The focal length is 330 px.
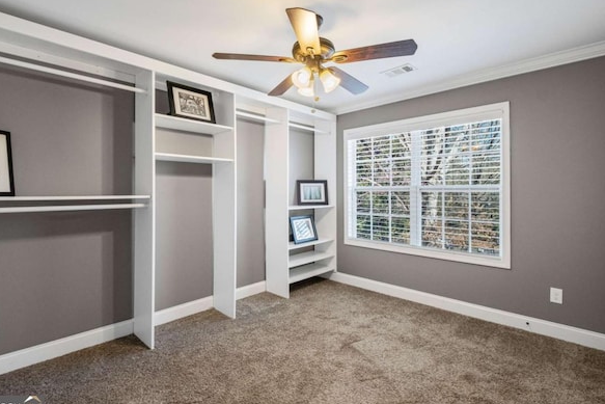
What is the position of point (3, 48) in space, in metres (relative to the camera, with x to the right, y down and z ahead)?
(-2.03, -1.05, 2.25)

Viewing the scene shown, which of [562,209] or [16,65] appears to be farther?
[562,209]

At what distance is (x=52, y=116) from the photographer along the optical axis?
2.47 meters

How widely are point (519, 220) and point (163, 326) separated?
3.42m

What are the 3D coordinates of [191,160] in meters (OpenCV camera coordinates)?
(-1.06, -0.40, 3.14)

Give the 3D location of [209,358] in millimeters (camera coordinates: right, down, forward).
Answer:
(-702, 1180, 2503)

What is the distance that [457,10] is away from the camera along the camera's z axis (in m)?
2.02

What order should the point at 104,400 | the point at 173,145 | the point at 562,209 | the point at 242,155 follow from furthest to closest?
the point at 242,155, the point at 173,145, the point at 562,209, the point at 104,400

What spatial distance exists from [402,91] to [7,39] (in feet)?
11.1

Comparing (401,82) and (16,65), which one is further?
(401,82)

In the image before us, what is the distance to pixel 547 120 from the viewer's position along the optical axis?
2738 mm

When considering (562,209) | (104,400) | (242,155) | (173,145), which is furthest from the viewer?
(242,155)

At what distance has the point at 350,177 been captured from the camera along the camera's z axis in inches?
171

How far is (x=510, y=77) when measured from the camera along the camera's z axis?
115 inches

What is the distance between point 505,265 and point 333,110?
2.73 m

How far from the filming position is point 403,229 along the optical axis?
383 centimetres

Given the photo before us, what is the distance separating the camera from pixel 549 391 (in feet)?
6.75

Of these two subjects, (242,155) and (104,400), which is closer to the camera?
(104,400)

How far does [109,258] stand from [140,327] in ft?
2.10

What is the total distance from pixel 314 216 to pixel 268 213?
3.01 feet

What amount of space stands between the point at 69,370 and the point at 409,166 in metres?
3.58

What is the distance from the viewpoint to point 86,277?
2673mm

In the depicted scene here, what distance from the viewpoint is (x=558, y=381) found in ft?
7.05
